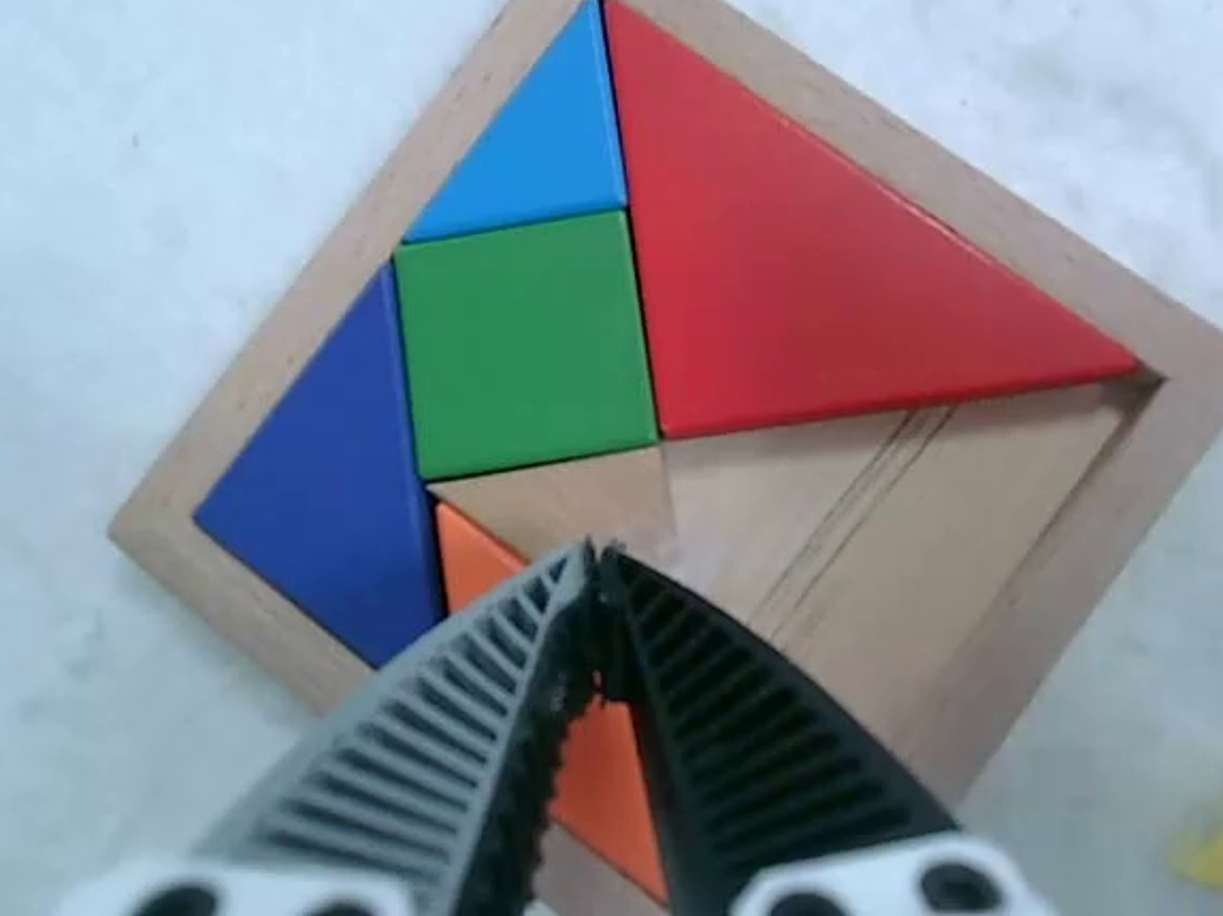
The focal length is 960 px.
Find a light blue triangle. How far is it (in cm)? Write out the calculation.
Position in the image: (535, 137)
Opposite edges: (498, 115), (620, 208)
Span in pixels = sqrt((620 - 498)^2 + (208 - 115)^2) = 153 px
Actual span: about 2.4 cm
Depth = focal length * actual span / span in pixels = 960 * 2.4 / 153 = 15.1 cm
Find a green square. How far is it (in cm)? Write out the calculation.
Position in the image: (529, 341)
Opposite edges: (506, 229), (540, 463)
Span in pixels = sqrt((540 - 506)^2 + (463 - 229)^2) = 236 px
Actual span: about 3.5 cm
Depth = focal length * actual span / span in pixels = 960 * 3.5 / 236 = 14.2 cm
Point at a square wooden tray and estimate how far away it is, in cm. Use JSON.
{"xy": [1185, 395], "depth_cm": 13.7}
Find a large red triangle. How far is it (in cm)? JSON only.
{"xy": [823, 256], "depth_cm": 14.0}
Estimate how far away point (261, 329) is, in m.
0.145
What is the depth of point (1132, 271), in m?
0.145
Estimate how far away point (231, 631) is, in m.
0.141
